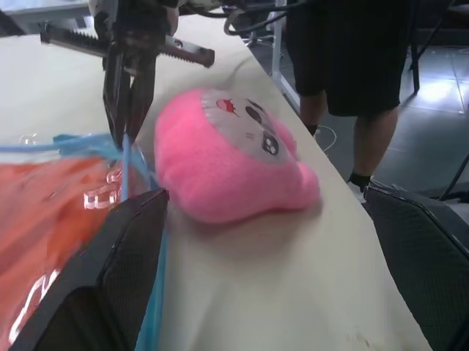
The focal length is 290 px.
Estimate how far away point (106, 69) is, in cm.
20.0
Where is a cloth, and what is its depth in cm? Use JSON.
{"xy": [229, 167], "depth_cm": 14.4}
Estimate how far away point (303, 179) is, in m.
0.173
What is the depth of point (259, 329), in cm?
12.9
